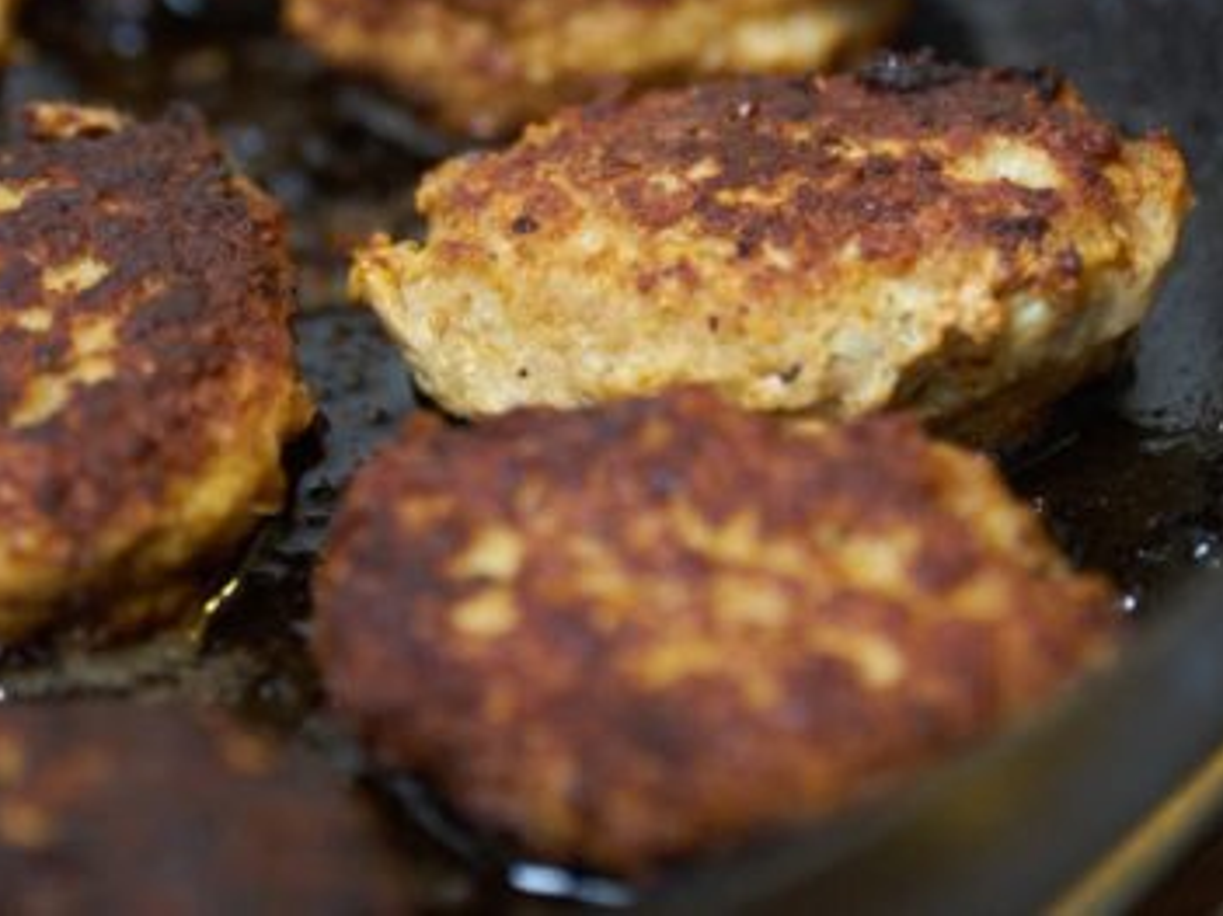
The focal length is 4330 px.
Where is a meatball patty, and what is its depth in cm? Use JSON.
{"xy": [792, 252], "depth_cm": 42.6}
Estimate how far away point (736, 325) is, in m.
0.421
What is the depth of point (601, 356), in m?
0.426
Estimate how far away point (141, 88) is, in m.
0.494
